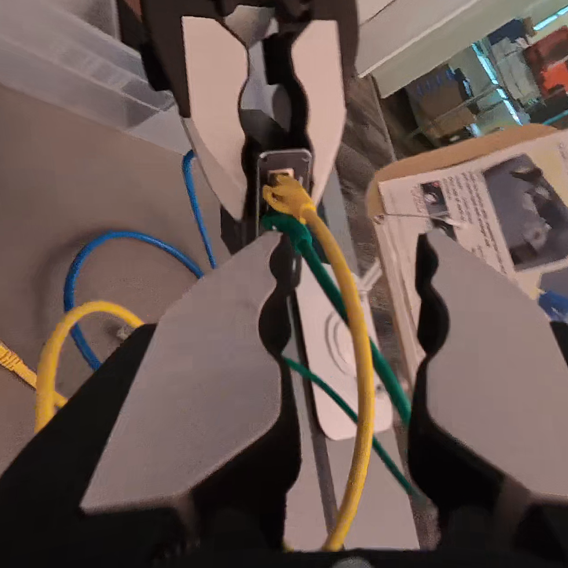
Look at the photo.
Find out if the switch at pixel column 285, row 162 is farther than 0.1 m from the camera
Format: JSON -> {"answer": true}
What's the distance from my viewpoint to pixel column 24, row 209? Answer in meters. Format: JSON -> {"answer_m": 0.369}
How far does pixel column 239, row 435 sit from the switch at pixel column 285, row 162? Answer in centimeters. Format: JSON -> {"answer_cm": 16.7}
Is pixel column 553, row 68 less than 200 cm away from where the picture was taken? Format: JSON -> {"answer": false}
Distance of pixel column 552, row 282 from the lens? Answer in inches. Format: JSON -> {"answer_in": 16.6}
